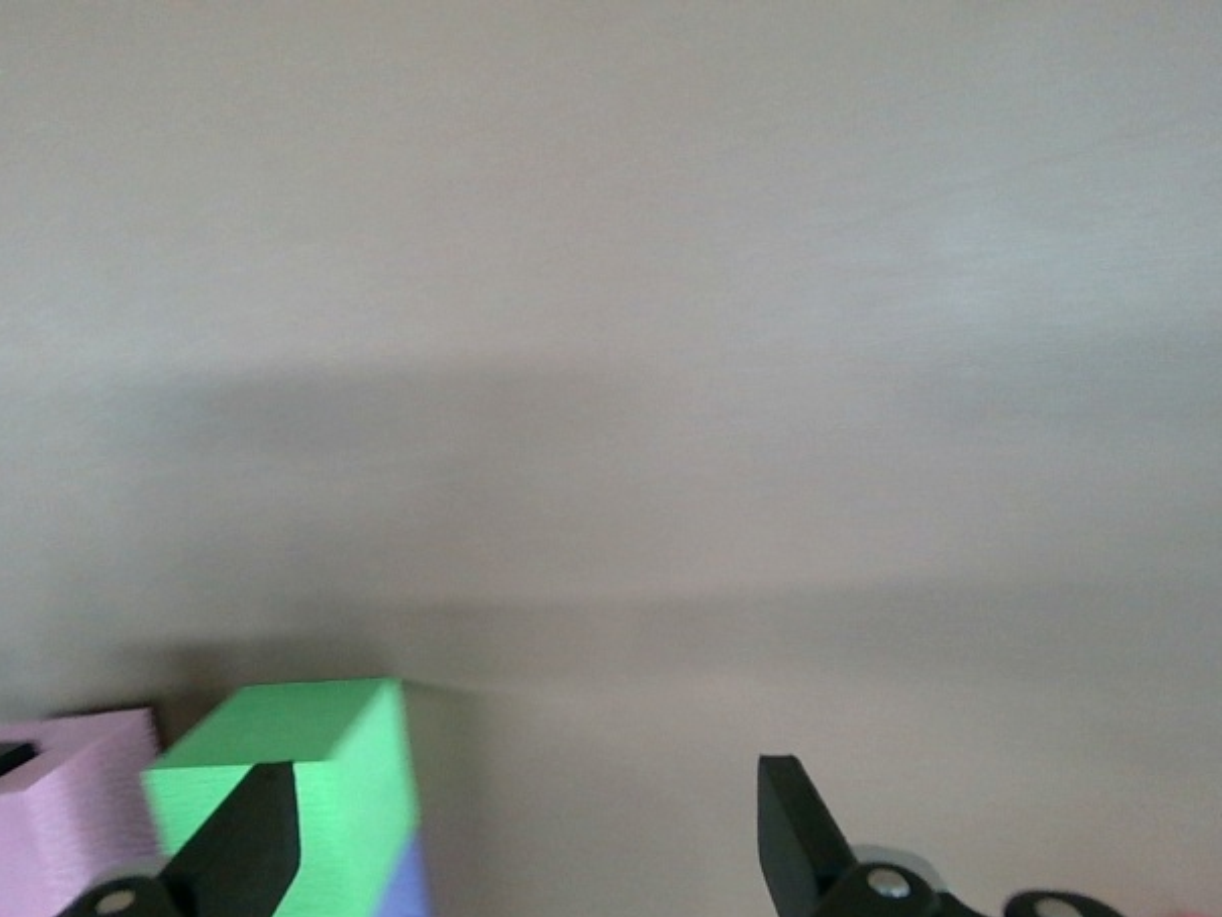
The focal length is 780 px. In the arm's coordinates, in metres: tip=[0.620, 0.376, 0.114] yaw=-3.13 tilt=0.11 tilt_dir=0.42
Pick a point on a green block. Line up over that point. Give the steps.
Green block: at (340, 728)
Spot straight below the gripper: (579, 602)
Gap right in the image ≈ -0.075 m
Gap up in the image ≈ -0.032 m
Image right, in the arm's axes = (cos(yaw), sin(yaw)) = (cos(-3.13), sin(-3.13)) = (-1.000, -0.012)
Image up, in the arm's axes = (-sin(yaw), cos(yaw)) = (0.012, -1.000)
Move = gap right × image right + gap up × image up = -0.075 × (-1.000, -0.012) + (-0.032) × (0.012, -1.000) = (0.075, 0.033) m
Target = tip + move = (0.620, 0.376) + (0.075, 0.033) = (0.695, 0.409) m
Distance to move = √(0.075² + 0.033²) = 0.082 m
Lined up before the move (within 0.02 m)? 0.082 ≥ 0.02, so no
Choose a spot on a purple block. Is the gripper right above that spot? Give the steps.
Purple block: at (31, 839)
Spot straight below the gripper: (579, 602)
Gap right in the image ≈ -0.162 m
Gap up in the image ≈ -0.055 m
Image right, in the arm's axes = (cos(yaw), sin(yaw)) = (cos(-3.13), sin(-3.13)) = (-1.000, -0.012)
Image up, in the arm's axes = (-sin(yaw), cos(yaw)) = (0.012, -1.000)
Move = gap right × image right + gap up × image up = -0.162 × (-1.000, -0.012) + (-0.055) × (0.012, -1.000) = (0.161, 0.057) m
Target = tip + move = (0.620, 0.376) + (0.161, 0.057) = (0.781, 0.433) m
Distance to move = √(0.161² + 0.057²) = 0.171 m
Lined up (within 0.02 m)? 0.171 ≥ 0.02, so no
